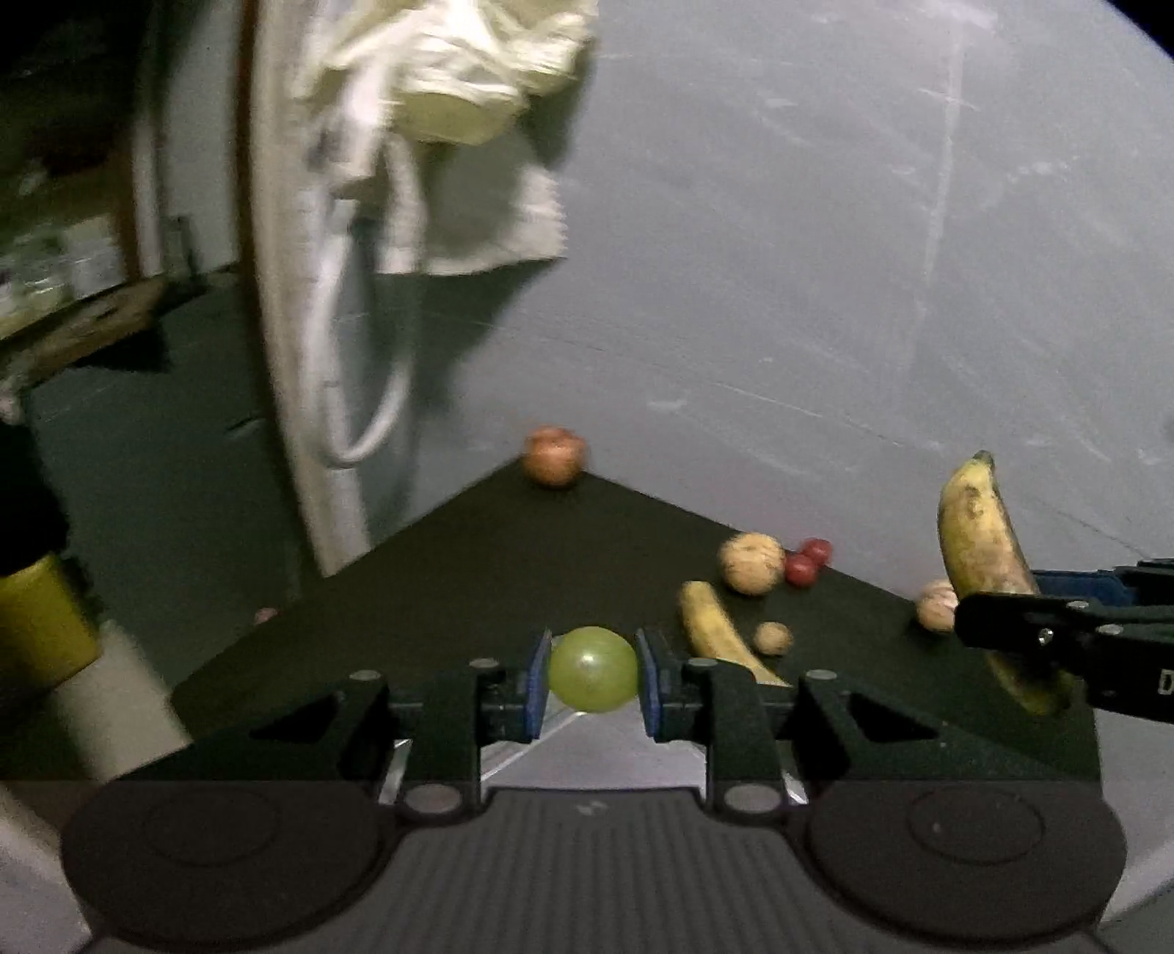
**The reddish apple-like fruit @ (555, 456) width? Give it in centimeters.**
6.6 cm.

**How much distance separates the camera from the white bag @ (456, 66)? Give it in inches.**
11.9 in.

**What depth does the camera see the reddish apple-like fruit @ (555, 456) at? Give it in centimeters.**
54.8 cm.

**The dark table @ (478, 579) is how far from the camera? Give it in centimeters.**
45.3 cm.

